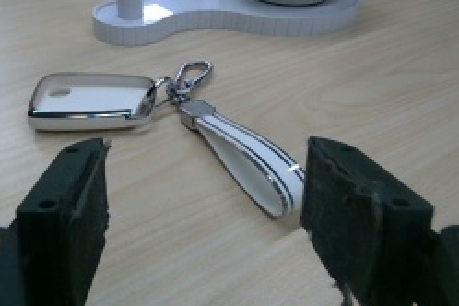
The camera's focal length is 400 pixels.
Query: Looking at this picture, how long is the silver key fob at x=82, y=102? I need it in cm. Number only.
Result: 7
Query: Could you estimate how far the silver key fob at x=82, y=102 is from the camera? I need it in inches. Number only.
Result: 8
